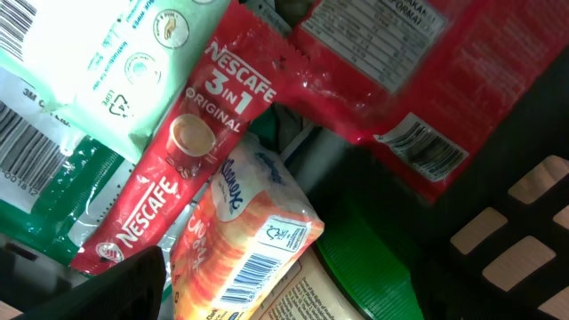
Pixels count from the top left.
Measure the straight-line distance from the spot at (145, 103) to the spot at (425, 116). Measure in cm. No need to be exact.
11cm
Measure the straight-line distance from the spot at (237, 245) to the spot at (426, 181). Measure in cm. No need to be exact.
10cm
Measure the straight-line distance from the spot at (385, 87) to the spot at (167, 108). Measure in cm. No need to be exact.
9cm
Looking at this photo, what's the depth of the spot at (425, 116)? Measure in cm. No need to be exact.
12cm
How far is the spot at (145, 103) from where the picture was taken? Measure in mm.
113mm
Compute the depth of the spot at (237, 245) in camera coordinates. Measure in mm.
100mm
